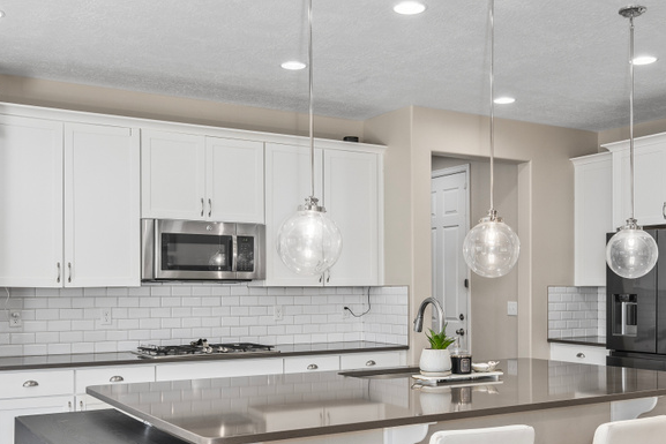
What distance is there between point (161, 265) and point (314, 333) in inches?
59.9

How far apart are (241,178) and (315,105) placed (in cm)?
83

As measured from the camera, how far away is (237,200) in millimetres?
5619

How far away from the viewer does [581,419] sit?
138 inches

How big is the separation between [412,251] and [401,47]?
1.82 meters

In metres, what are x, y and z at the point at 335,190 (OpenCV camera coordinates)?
(0.02, -0.23, 5.99)

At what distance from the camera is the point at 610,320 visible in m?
5.87

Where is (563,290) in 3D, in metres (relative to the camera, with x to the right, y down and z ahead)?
(1.96, 0.58, 6.69)

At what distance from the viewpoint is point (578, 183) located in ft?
21.9

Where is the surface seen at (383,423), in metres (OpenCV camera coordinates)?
(0.17, 0.66, 2.56)

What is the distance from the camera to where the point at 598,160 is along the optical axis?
6488 millimetres

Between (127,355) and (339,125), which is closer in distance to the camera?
(127,355)

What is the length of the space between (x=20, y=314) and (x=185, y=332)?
112cm

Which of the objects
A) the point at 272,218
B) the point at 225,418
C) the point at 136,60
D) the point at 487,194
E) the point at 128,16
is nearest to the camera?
the point at 225,418

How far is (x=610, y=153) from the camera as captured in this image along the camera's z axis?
6.34m

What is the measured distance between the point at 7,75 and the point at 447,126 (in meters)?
3.07

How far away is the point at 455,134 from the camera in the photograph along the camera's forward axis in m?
6.16

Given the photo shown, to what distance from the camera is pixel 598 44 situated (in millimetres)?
4438

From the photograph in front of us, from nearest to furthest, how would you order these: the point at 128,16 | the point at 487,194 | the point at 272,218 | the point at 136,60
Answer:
the point at 128,16, the point at 136,60, the point at 272,218, the point at 487,194

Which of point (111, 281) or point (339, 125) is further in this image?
point (339, 125)

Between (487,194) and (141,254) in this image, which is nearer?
(141,254)

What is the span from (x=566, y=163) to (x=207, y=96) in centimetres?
305

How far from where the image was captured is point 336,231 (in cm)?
323
